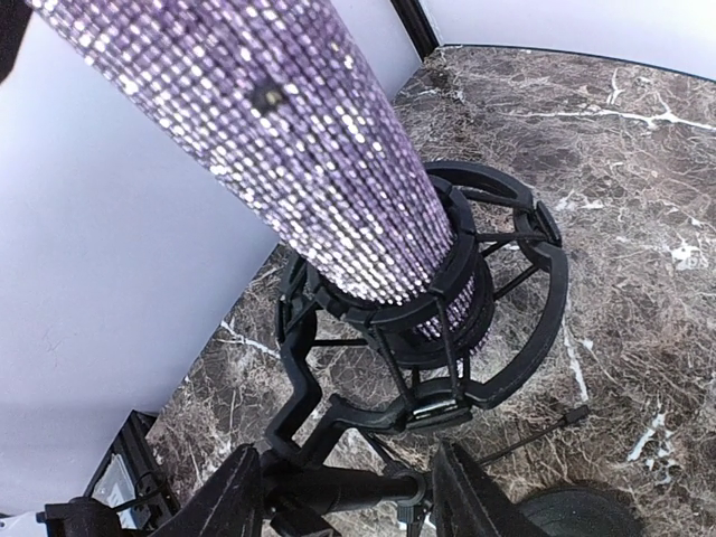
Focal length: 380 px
### Is the gripper to the left of the black shock-mount stand at [286, 487] in the image? Reply YES or NO.
NO

### Along the gripper's forward direction, how far do the fingertips have left to the black shock-mount stand at [286, 487]?
0.5 centimetres

### camera view, up or down, to get the fingers pointed at the black shock-mount stand at [286, 487]
down

